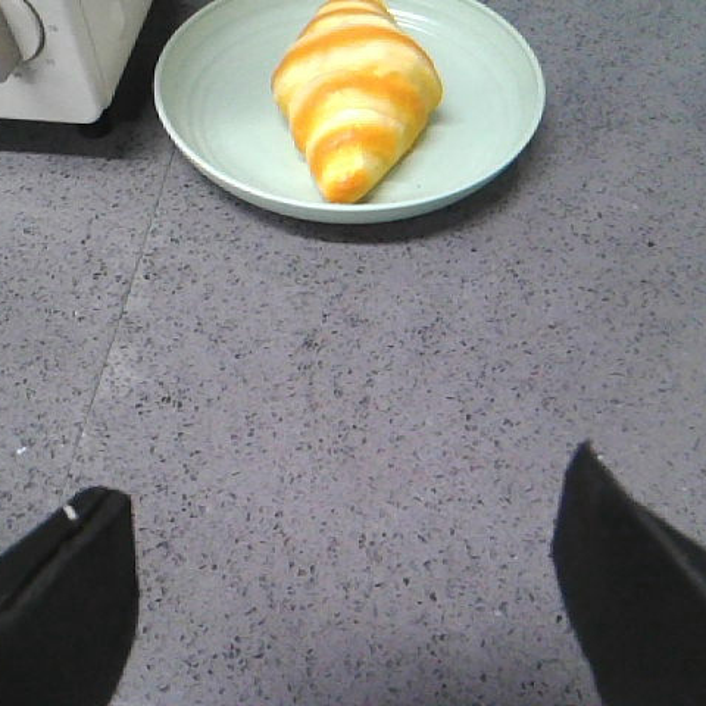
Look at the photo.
am I lined up on the plate at (218, 111) to within 0.04 m
Return a boolean. Answer: false
Is the plate at (218, 111) beyond where the jaws end up after a 0.5 m advance along their pointing direction? Return a boolean. Answer: false
